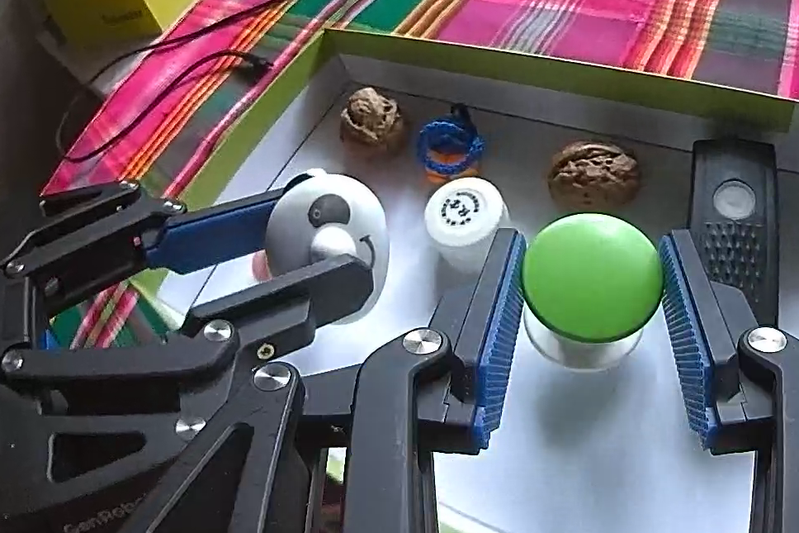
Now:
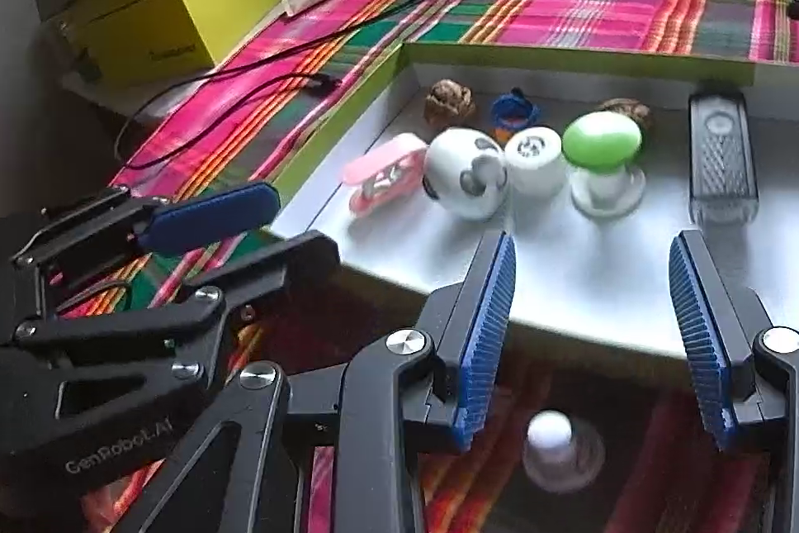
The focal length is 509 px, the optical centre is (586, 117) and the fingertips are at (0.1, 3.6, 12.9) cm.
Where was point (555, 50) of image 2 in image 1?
[518, 56]
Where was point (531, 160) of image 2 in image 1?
[456, 231]
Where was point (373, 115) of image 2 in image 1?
[292, 119]
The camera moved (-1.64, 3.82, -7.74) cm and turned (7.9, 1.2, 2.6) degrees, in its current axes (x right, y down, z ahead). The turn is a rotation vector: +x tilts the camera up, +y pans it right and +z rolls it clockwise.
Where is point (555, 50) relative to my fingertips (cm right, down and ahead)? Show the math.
Same point in image 1: (518, 56)
Lens distortion: small
Corrected for the turn = (518, 56) rotated by (-7.9, -1.2, -2.6) degrees = (506, 130)
Parallax in y = 130 - 50 = 80 px
Pixels from centre = 130 - 117 = 13 px
Depth = (focal length * move down - pixels from centre * move ahead) / parallax = (509 * 3.82 - 13 * (-7.74)) / 80 = (1944.38 - (-100.62)) / 80 = 2045 / 80 = 25.6 cm
Right of the camera = (x - centre x) * depth / focal length = (555 - 586) * 25.6 / 509 = -1.6 cm
Down from the camera = (y - centre y) * depth / focal length = (50 - 117) * 25.6 / 509 = -3.4 cm
From the fingertips = (right, down, depth) - fingertips = (-1.6, -3.4, 25.6) - (0.1, 3.6, 12.9) = (-1.7, -7.0, 12.7) cm
Between the fingers? no
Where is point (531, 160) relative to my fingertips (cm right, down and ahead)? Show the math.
Same point in image 1: (456, 231)
Lens distortion: small
Corrected for the turn = (456, 231) rotated by (-7.9, -1.2, -2.6) degrees = (446, 315)
Parallax in y = 315 - 160 = 155 px
Pixels from centre = 315 - 117 = 198 px
Depth = (focal length * move down - pixels from centre * move ahead) / parallax = (509 * 3.82 - 198 * (-7.74)) / 155 = (1944.38 - (-1532.52)) / 155 = 3476.9 / 155 = 22.4 cm
Right of the camera = (x - centre x) * depth / focal length = (531 - 586) * 22.4 / 509 = -2.4 cm
Down from the camera = (y - centre y) * depth / focal length = (160 - 117) * 22.4 / 509 = 1.9 cm
From the fingertips = (right, down, depth) - fingertips = (-2.4, 1.9, 22.4) - (0.1, 3.6, 12.9) = (-2.5, -1.7, 9.5) cm
Between the fingers? no
